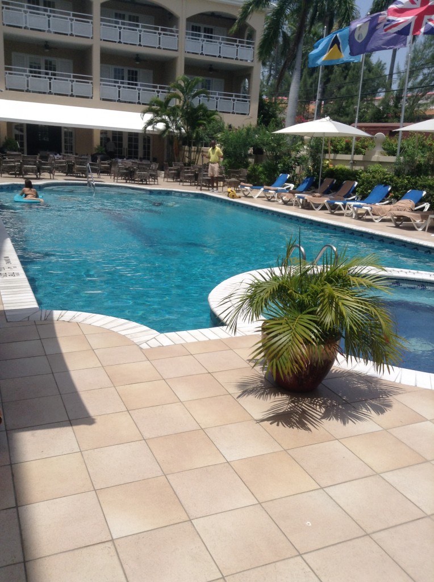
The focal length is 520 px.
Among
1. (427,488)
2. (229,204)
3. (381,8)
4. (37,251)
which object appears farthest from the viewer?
(381,8)

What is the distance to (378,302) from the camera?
4066 millimetres

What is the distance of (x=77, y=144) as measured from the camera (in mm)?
26703

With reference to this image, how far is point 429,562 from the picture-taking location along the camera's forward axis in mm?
2523

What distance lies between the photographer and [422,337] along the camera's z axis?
665 cm

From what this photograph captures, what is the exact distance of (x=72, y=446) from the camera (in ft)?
10.8

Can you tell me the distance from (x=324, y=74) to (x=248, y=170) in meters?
22.9

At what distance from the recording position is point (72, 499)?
2818 millimetres

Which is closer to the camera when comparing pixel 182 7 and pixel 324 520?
pixel 324 520

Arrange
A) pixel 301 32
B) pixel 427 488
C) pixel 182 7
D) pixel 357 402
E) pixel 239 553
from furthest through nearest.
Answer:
pixel 182 7
pixel 301 32
pixel 357 402
pixel 427 488
pixel 239 553

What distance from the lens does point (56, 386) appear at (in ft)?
13.2

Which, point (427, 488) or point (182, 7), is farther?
point (182, 7)

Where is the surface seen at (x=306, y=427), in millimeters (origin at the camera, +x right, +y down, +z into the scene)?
(636, 968, 3727)

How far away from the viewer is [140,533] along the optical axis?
103 inches

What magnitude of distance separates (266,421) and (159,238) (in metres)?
8.83

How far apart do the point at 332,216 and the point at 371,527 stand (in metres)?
13.0

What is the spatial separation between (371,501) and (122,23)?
97.4 feet

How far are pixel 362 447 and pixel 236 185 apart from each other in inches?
707

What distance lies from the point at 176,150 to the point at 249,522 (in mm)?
24541

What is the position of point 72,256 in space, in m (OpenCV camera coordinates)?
(-2.74, -0.66, 9.97)

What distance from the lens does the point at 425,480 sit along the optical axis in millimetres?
3178

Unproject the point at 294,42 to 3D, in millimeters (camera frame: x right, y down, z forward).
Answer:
(3462, -11071, 23391)

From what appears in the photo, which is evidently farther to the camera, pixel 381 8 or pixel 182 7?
pixel 381 8
